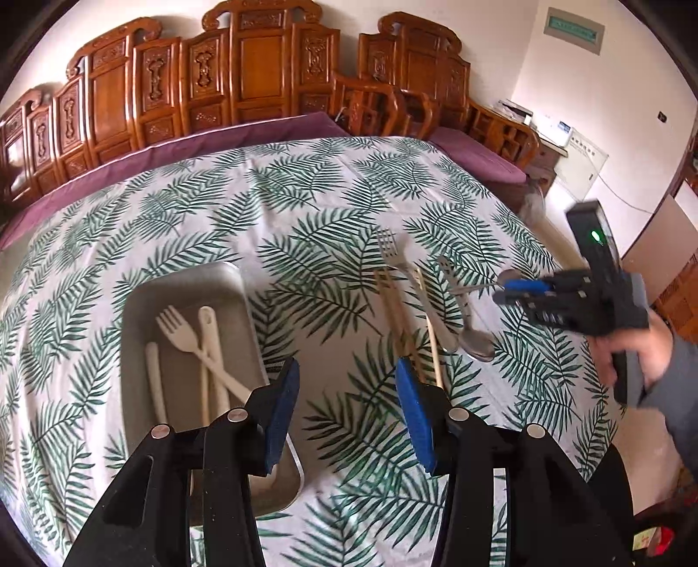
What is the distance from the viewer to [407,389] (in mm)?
96

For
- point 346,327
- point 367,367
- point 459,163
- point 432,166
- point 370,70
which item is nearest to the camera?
point 367,367

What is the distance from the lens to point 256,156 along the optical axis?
0.468 m

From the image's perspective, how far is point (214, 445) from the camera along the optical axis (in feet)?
0.204

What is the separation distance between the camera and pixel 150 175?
15.93 inches

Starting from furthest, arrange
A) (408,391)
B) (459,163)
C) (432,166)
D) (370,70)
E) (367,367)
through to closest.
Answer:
(370,70) → (459,163) → (432,166) → (367,367) → (408,391)

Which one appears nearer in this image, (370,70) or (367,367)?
(367,367)

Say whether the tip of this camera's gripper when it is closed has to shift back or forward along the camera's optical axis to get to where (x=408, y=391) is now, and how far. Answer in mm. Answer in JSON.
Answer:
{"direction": "back", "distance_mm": 36}

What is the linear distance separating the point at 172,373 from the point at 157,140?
1.153 metres

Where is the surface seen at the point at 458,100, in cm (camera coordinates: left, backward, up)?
(-63.2, -114.1, 113.2)

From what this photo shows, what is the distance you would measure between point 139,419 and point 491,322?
0.373m

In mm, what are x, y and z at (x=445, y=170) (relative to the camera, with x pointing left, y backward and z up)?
(-223, -543, 292)

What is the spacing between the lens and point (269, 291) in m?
0.277

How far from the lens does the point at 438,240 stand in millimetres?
370

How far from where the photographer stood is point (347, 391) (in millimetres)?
224

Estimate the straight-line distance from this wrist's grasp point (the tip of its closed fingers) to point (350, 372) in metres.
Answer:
0.110

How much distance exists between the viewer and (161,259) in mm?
282

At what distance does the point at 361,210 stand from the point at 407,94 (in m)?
0.635

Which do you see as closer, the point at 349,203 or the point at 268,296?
the point at 268,296

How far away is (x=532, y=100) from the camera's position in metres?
1.143

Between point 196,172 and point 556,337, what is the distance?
2.186ft

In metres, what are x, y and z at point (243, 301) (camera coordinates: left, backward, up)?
(0.106, -0.255, -0.004)

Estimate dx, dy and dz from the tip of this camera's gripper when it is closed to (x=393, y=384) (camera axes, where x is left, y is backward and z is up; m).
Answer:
(-0.041, -0.103, -0.045)

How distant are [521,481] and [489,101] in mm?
2026

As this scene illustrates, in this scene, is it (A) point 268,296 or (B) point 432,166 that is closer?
(A) point 268,296

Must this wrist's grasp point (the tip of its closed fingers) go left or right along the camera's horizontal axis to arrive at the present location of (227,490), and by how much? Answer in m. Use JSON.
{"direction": "left", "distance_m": 0.029}

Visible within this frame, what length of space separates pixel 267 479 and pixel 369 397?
11.3 cm
